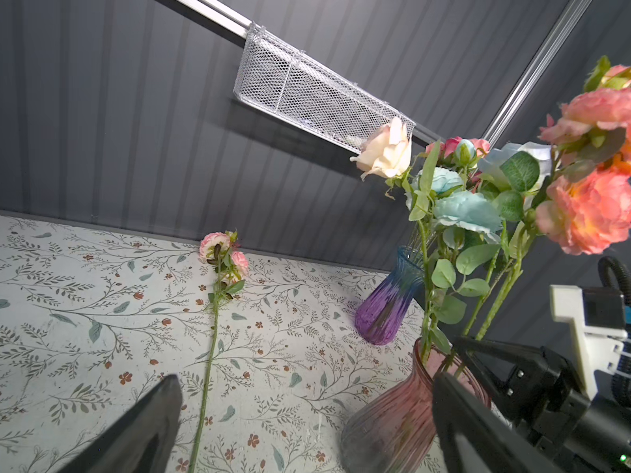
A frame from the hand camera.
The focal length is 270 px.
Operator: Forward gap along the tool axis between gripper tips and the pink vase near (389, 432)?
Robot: 141 millimeters.
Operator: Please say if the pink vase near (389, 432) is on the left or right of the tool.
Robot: Right.
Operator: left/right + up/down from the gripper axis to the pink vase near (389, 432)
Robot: 111 millimeters to the right, 283 millimeters down.
